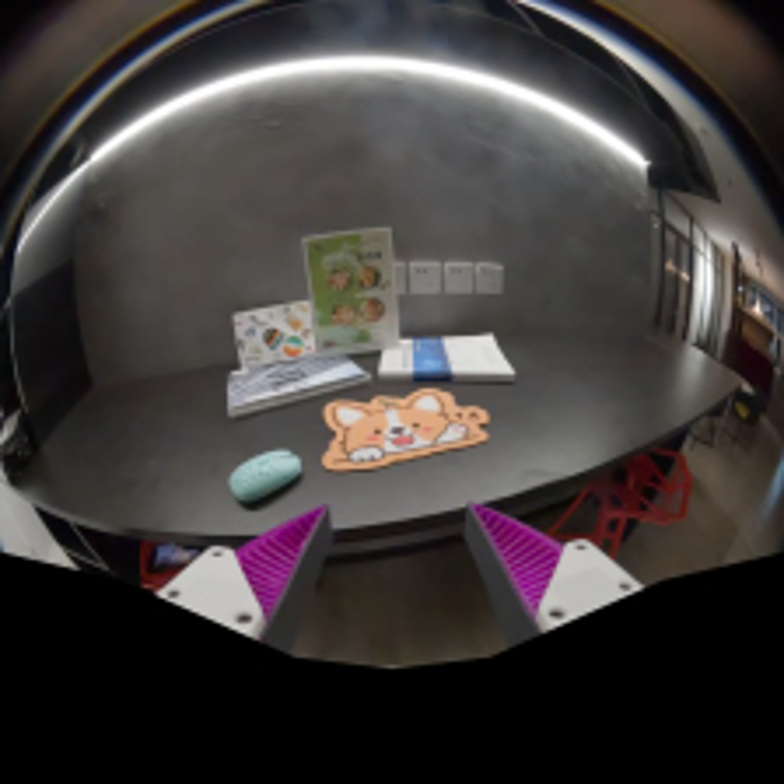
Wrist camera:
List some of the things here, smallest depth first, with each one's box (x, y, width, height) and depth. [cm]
teal computer mouse: [228, 452, 73, 52]; 34.2 cm
corgi mouse pad: [322, 388, 168, 84]; 48.2 cm
white paper stack: [228, 357, 143, 59]; 60.6 cm
white paper stack: [378, 332, 136, 50]; 70.7 cm
white patterned card: [234, 301, 81, 67]; 74.9 cm
white wall socket: [410, 259, 31, 35]; 81.0 cm
white wall socket: [444, 259, 32, 35]; 82.7 cm
white wall socket: [476, 262, 28, 32]; 83.4 cm

